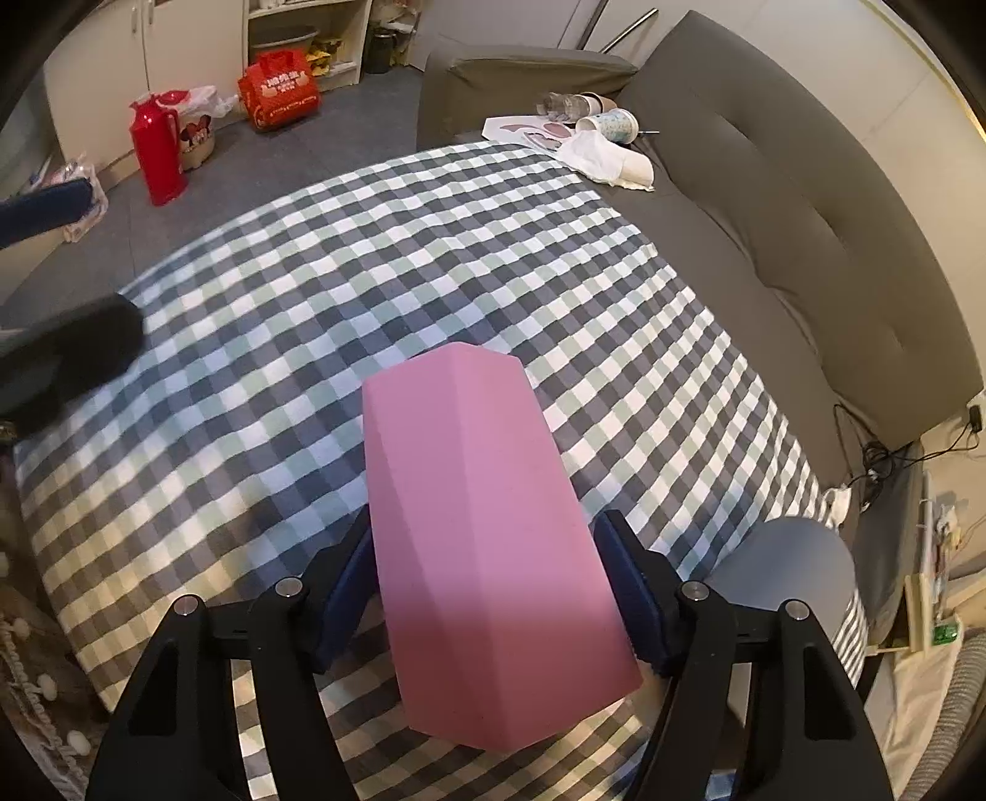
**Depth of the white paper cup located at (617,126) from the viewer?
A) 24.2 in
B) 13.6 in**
A)

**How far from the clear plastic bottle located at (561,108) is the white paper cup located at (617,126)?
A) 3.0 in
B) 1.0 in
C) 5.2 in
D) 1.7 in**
C)

